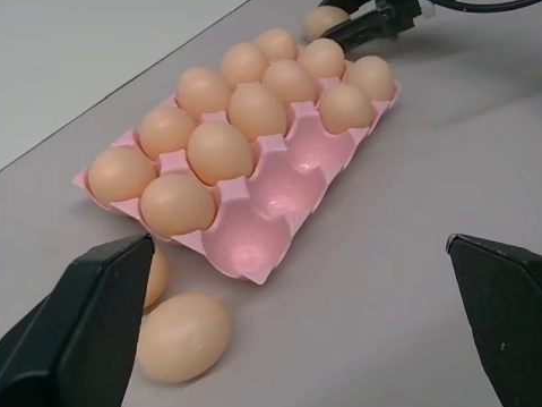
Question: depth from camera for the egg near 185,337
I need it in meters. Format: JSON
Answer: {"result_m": 0.21}

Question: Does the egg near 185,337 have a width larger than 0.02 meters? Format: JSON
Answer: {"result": true}

